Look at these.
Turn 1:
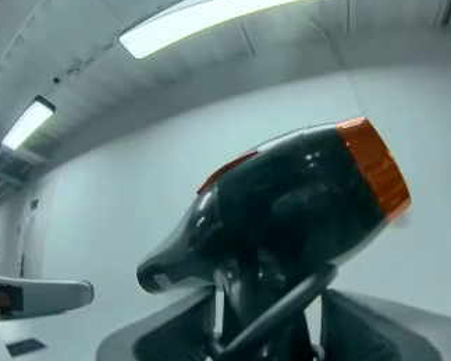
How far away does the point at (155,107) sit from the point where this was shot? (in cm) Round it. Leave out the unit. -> 168
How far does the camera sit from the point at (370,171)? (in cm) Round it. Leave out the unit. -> 8
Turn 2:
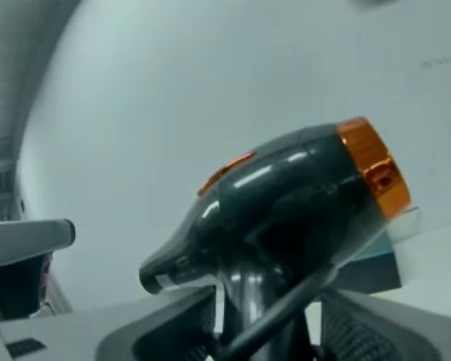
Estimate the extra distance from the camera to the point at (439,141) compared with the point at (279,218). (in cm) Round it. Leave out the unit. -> 17
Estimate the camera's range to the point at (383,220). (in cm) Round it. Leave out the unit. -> 8
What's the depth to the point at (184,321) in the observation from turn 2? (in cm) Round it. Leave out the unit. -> 8
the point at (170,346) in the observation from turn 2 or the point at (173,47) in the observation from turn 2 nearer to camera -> point at (170,346) in the observation from turn 2
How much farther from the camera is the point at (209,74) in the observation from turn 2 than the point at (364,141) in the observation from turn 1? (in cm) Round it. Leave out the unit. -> 41
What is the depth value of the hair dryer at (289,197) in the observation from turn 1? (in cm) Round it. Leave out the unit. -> 9
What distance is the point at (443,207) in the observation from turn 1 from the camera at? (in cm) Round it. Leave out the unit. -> 61
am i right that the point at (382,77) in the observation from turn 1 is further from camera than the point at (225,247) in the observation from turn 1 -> yes
